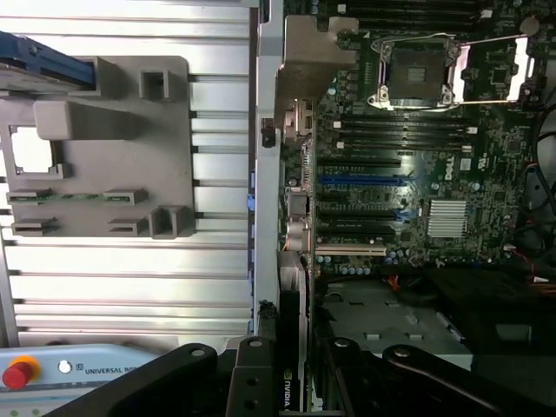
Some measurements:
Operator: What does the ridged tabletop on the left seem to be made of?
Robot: Silvery metal, probably aluminium
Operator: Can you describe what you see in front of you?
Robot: An open computer case fills the right side, showing a green circuit board with a processor socket, memory slots and expansion slots. On the left, a grey fixture with raised holders sits on a ridged metal surface, with part of a Universal Robots panel below it. My black gripper is at the bottom, around a thin card marked NVIDIA that is seen from its edge.
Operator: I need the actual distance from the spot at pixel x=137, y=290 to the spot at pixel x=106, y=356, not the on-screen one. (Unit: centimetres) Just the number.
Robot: 8.6
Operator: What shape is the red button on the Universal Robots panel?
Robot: Round
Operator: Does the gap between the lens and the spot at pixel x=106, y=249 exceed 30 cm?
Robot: yes
